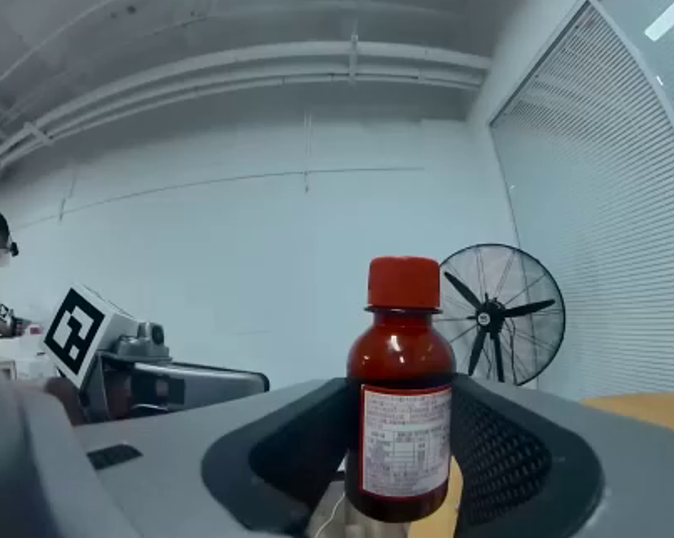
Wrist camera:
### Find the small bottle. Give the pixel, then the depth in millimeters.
x=402, y=396, 95 millimetres

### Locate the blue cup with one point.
I can't tell, because I don't see any blue cup.

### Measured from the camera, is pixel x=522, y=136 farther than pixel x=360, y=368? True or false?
true

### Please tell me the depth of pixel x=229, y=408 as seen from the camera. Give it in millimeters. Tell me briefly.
It's about 83 millimetres away.

